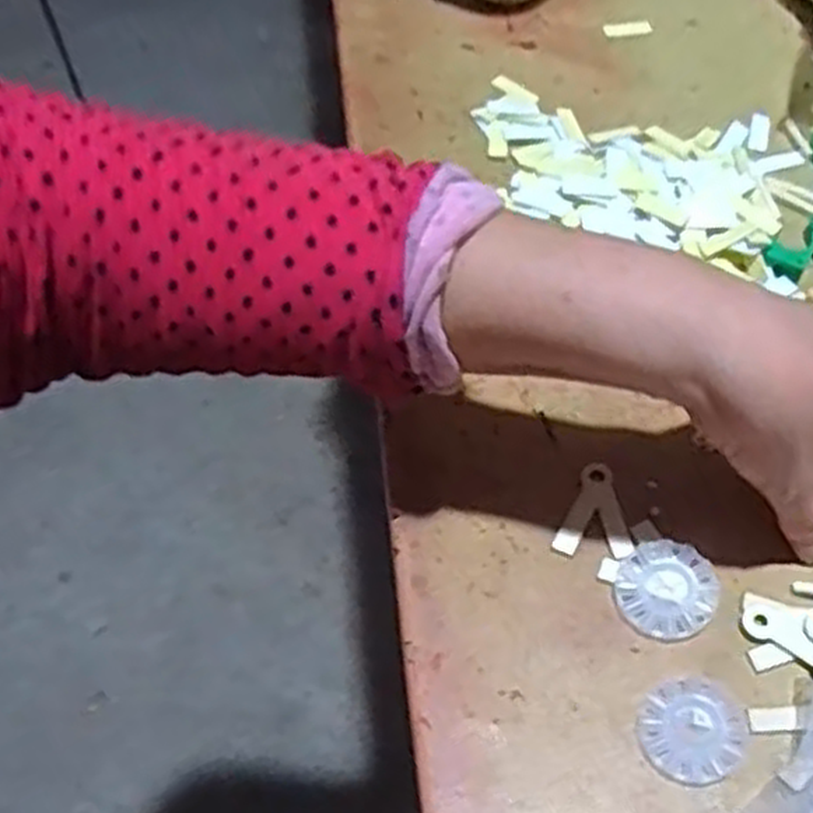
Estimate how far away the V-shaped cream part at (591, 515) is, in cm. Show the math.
Edge pixels: (609, 468), (609, 557)
Actual span ≈ 3.6 cm
Apparent span = 557 − 468 = 89 px
Focal length ≈ 970 px
Depth = focal length × actual span / apparent span = 970 × 3.6 / 89 = 39.2 cm
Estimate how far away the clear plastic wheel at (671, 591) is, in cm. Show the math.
Edge pixels: (611, 591), (720, 591)
Actual span ≈ 4.3 cm
Apparent span = 720 − 611 = 109 px
Depth = focal length × actual span / apparent span = 970 × 4.3 / 109 = 38.3 cm
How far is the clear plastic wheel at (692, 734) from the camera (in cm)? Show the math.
Edge pixels: (635, 733), (748, 733)
Actual span ≈ 4.1 cm
Apparent span = 748 − 635 = 113 px
Depth = focal length × actual span / apparent span = 970 × 4.1 / 113 = 35.2 cm
